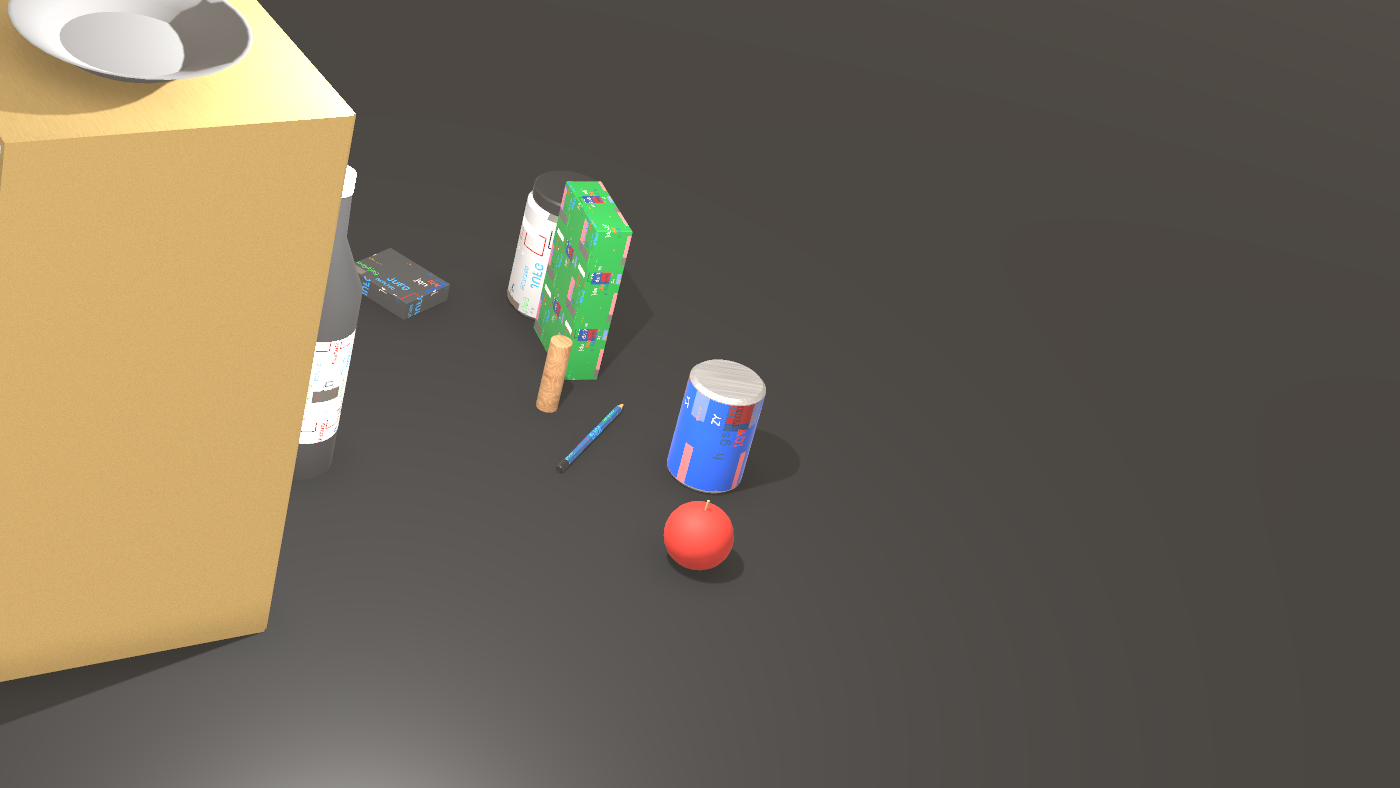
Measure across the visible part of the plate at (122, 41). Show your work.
Real size ~ 16.3 cm
Endpoints: (29, 41), (251, 41)
Apparent size = 251 - 29 = 222 px
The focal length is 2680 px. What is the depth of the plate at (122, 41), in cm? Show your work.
Depth = focal length * real size / apparent size = 2680 * 16.3 / 222 = 196.8 cm
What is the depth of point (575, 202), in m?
2.63
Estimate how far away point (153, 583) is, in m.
2.15
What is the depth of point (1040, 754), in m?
2.34
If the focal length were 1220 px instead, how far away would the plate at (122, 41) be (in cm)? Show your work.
Depth = focal length * real size / apparent size = 1220 * 16.3 / 222 = 89.6 cm
